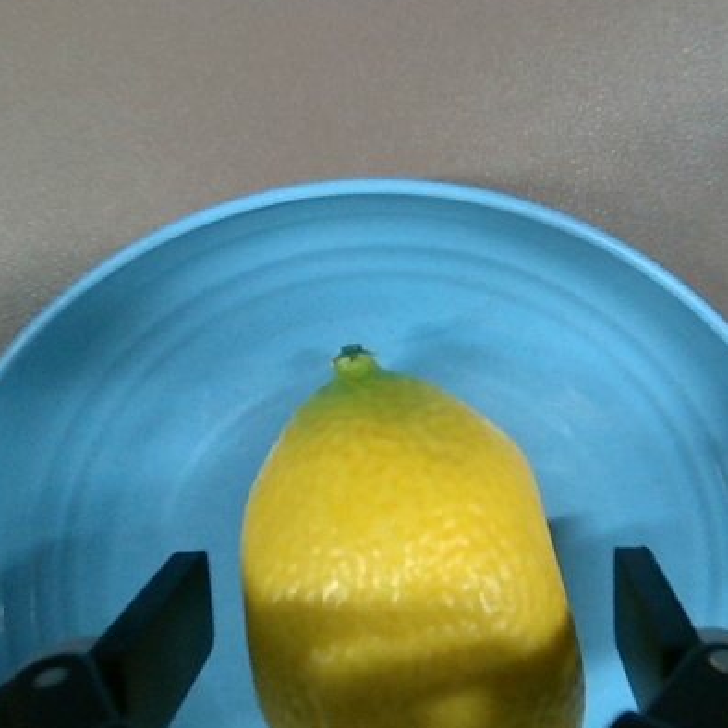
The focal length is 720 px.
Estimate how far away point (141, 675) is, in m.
0.12
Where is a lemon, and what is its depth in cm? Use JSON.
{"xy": [412, 568], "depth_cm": 10.8}
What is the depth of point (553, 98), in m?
0.16
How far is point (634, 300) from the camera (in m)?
0.15
